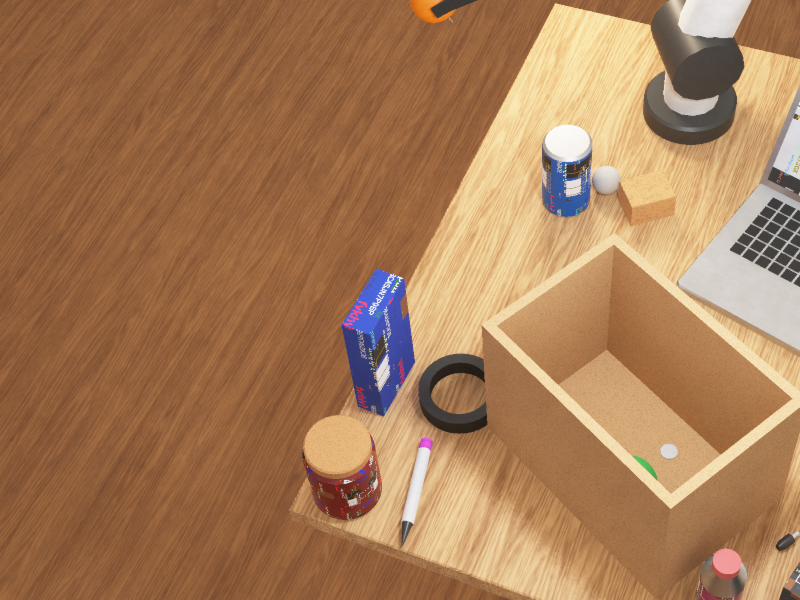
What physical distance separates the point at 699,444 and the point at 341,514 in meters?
0.442

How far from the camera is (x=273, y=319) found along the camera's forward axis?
284.7 centimetres

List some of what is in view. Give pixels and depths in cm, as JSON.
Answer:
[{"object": "marker", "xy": [415, 487], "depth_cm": 168.8}, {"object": "can", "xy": [566, 170], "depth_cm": 185.2}]

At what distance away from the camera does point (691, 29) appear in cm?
187.0

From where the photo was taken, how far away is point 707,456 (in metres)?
1.694

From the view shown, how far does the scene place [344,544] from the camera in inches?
99.87

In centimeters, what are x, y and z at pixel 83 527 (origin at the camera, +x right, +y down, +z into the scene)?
(-58.6, 42.1, 260.1)

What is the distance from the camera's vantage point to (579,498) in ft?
5.312

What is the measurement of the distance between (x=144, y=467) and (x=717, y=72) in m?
1.350

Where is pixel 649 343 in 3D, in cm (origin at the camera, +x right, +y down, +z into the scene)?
(30.0, 5.2, 168.7)

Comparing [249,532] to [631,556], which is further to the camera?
[249,532]

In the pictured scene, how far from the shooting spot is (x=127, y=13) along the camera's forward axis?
3.431 m

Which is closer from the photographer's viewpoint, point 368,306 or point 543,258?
point 368,306

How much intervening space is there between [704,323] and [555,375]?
10.01 inches

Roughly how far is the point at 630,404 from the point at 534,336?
0.186 metres

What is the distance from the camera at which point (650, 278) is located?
1.595 m

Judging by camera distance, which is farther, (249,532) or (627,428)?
(249,532)

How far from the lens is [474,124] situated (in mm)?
3120
